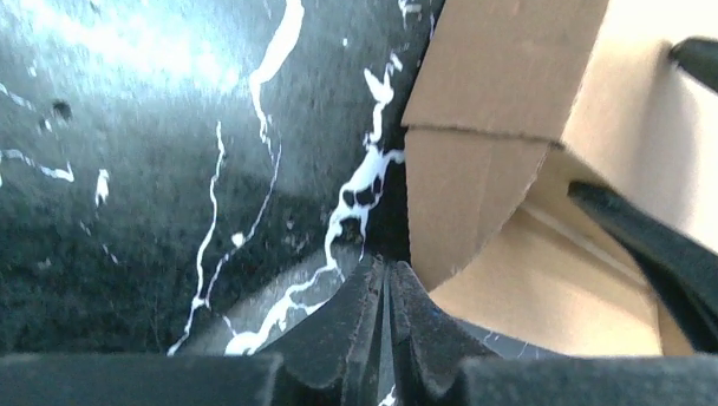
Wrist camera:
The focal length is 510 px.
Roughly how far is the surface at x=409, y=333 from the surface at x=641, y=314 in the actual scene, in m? It's about 0.23 metres.
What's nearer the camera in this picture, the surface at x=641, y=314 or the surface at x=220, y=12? The surface at x=220, y=12, I think.
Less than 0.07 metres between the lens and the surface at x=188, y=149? no
